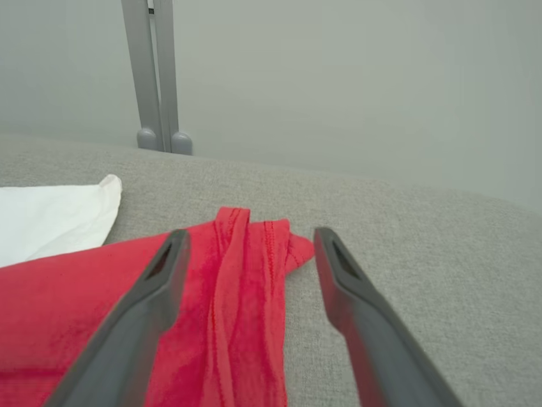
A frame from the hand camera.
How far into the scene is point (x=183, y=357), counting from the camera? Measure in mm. approx. 151 mm
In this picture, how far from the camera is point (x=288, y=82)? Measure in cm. approx. 53.2 cm
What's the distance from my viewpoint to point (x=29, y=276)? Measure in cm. approx. 14.2 cm
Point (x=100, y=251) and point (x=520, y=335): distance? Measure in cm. approx. 26.9 cm
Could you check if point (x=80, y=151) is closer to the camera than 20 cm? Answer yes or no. no
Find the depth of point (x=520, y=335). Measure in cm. approx. 21.4 cm
